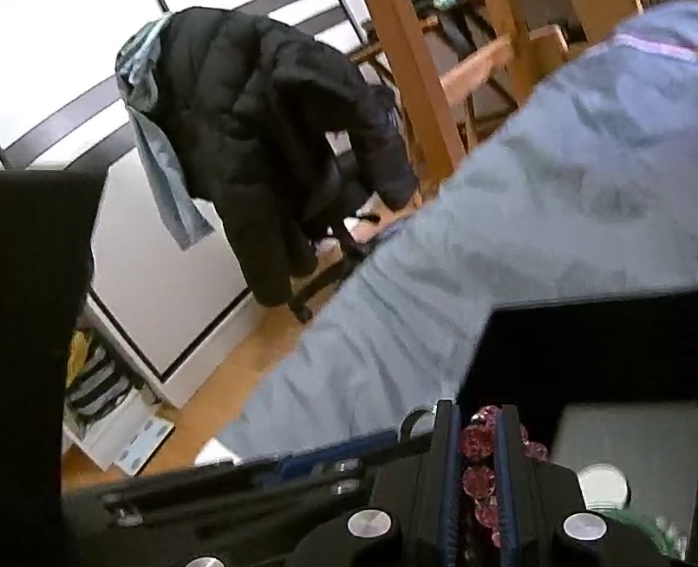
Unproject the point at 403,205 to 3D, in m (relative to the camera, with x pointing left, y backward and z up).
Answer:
(-0.155, -1.543, 0.225)

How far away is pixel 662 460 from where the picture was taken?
0.708ft

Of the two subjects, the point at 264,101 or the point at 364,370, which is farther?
the point at 264,101

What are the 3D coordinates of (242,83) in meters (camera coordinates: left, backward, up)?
(0.283, -1.255, 0.486)

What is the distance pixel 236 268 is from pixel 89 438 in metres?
0.93

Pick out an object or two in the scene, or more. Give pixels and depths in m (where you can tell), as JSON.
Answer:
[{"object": "pink bead bracelet", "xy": [480, 479]}, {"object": "box", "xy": [602, 339], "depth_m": 0.249}]

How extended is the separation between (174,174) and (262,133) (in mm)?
292

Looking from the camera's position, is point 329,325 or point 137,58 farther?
point 137,58

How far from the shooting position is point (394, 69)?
627 mm

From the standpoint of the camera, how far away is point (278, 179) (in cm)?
139.0

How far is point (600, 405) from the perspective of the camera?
263 millimetres

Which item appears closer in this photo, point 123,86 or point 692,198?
point 692,198

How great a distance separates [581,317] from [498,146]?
9.03 inches

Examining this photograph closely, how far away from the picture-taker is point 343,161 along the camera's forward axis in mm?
1479

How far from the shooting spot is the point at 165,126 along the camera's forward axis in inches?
53.88

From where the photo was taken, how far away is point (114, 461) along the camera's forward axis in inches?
75.80

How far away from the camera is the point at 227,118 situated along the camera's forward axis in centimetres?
128.3

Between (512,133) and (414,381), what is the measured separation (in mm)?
234
